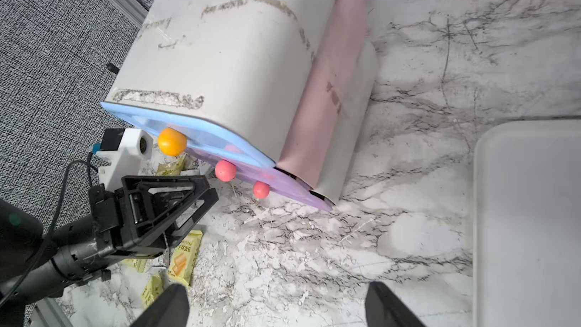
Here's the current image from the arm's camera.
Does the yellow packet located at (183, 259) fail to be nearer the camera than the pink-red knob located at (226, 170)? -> Yes.
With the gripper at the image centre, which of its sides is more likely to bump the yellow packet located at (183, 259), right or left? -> Left.
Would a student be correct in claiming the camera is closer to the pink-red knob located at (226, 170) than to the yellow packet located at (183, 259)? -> Yes.
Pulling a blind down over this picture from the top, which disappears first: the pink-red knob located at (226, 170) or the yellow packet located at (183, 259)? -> The pink-red knob.
